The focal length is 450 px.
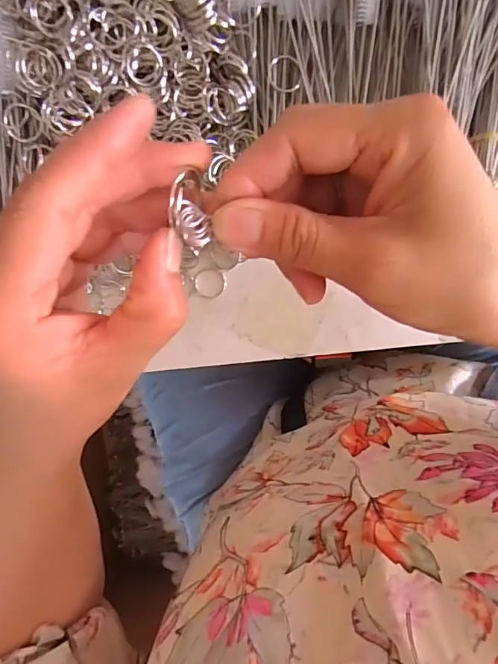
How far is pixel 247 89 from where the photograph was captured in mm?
321

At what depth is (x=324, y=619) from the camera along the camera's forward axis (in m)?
0.19

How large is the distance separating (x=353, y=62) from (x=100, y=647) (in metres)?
0.41

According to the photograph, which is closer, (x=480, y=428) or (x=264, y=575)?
(x=264, y=575)

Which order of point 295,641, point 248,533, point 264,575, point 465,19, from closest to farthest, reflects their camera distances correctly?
point 295,641, point 264,575, point 248,533, point 465,19

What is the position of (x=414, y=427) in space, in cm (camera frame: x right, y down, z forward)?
(9.9, 5.8, 27.2)

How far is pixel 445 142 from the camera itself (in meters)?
0.14

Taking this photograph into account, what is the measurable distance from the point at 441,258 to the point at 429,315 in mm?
21

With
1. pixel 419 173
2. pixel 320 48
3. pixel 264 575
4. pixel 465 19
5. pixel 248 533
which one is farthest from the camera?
pixel 320 48

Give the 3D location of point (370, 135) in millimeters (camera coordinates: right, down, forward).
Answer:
(37, -60, 138)

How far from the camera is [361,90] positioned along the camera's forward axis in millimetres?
318

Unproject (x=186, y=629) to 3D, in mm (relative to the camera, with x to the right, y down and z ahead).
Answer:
(-30, 141, 215)

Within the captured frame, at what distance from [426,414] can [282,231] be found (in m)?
0.18

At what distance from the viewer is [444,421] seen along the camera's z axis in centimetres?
26.7

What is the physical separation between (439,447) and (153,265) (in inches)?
7.15

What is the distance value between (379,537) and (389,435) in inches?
3.18

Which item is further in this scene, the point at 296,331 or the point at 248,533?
the point at 296,331

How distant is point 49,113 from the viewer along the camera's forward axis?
312 mm

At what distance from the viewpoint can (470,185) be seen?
0.448 feet

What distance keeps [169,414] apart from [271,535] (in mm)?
222

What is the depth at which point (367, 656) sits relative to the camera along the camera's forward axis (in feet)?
0.56

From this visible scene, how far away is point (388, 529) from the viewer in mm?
207
